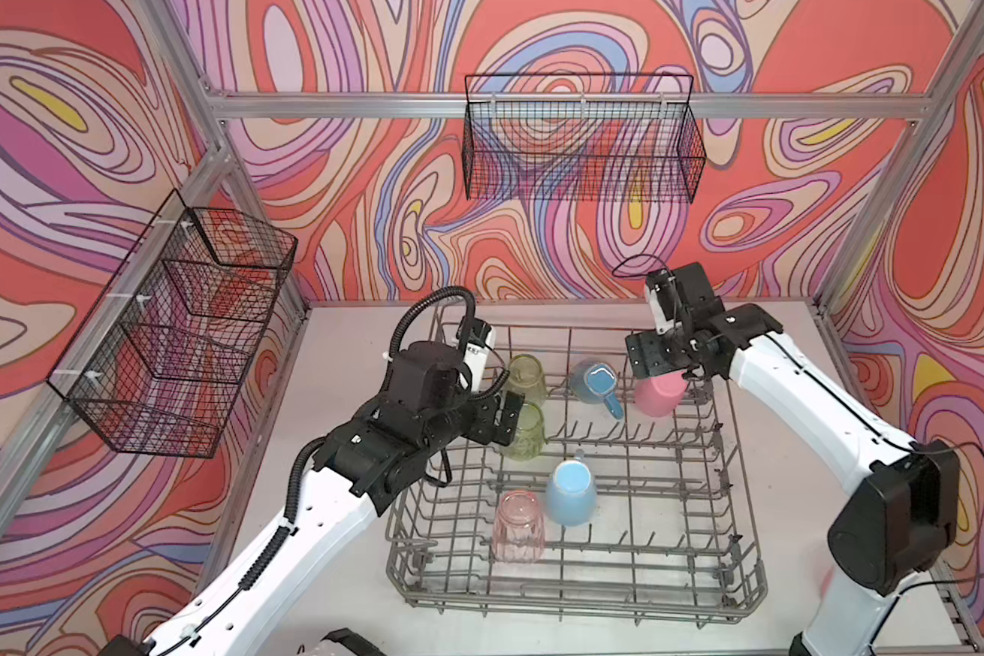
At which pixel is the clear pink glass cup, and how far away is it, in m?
(519, 522), 0.784 m
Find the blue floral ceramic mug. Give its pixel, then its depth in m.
(591, 382), 0.898 m
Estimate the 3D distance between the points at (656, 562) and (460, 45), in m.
0.88
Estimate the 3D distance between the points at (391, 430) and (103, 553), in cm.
47.3
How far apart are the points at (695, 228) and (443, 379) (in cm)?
80.1
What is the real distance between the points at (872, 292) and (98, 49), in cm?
134.4
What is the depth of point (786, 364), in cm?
56.7
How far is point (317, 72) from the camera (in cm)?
90.1
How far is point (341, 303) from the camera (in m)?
1.27
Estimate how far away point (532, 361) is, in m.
0.96
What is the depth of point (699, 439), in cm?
94.6
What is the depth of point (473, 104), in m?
0.90
